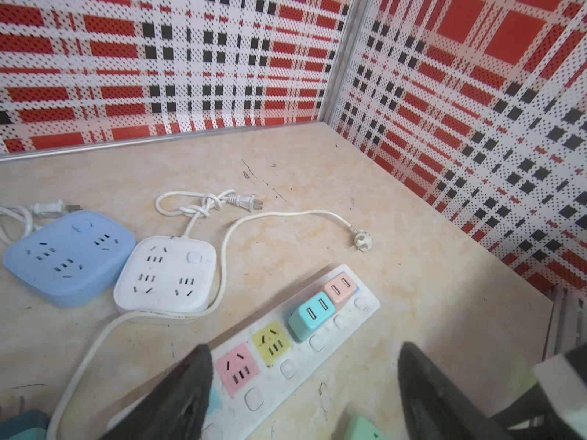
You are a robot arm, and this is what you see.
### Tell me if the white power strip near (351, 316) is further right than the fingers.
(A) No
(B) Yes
B

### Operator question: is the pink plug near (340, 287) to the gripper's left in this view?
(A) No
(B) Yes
A

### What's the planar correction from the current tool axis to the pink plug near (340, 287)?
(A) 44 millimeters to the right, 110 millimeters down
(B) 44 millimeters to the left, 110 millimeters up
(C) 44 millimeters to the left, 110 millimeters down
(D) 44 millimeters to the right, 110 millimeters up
A

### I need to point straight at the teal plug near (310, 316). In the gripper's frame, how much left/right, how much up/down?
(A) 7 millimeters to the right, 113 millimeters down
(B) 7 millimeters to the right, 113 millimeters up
A

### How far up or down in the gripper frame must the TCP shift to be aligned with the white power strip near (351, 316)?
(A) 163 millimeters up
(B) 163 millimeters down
B

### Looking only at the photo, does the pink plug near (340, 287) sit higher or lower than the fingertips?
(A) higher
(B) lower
A

